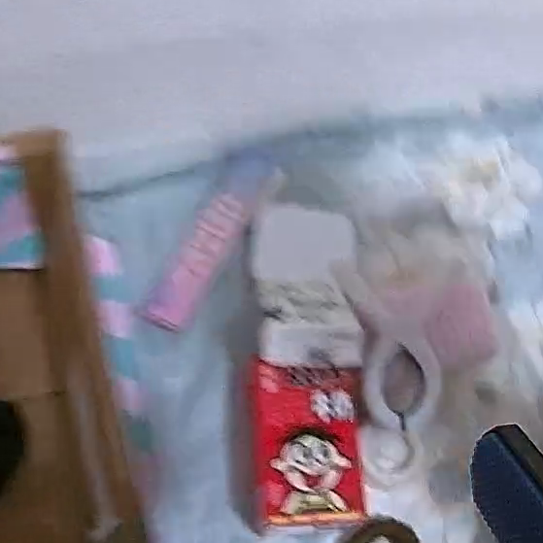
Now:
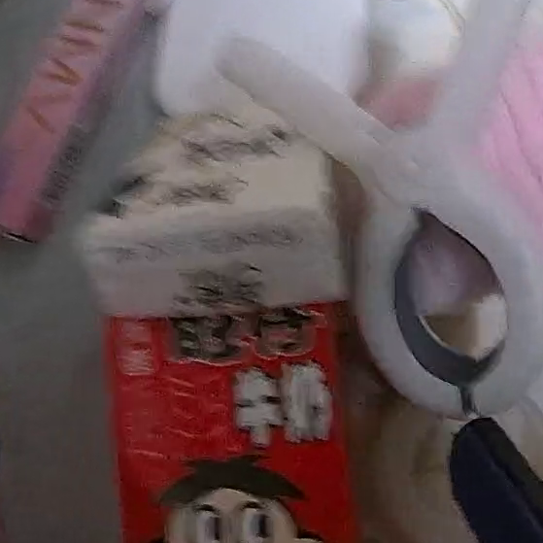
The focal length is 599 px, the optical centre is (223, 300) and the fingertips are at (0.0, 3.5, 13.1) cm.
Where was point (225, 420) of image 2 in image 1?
[307, 408]
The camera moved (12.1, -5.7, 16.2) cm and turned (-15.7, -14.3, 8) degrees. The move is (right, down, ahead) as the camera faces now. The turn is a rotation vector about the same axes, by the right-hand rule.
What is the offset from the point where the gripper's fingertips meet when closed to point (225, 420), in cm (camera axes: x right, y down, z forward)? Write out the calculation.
Match in image 1: (307, 408)
Lens distortion: small
With the camera's turn undone = (307, 408) rotated by (15.7, 14.3, -8) degrees = (471, 219)
Parallax in x = 471 - 225 = 246 px
Pixels from centre = 471 - 223 = 248 px
Depth = (focal length * move right - pixels from centre * move ahead) / parallax = (599 * 12.1 - 248 * 16.2) / 246 = (7247.9 - 4017.6) / 246 = 3230.3 / 246 = 13.1 cm
Right of the camera = (x - centre x) * depth / focal length = (225 - 223) * 13.1 / 599 = 0.0 cm
Down from the camera = (y - centre y) * depth / focal length = (420 - 300) * 13.1 / 599 = 2.6 cm
From the fingertips = (right, down, depth) - fingertips = (0.0, 2.6, 13.1) - (0.0, 3.5, 13.1) = (0.0, -0.9, 0.0) cm
Would closing now pinch that exact spot? yes
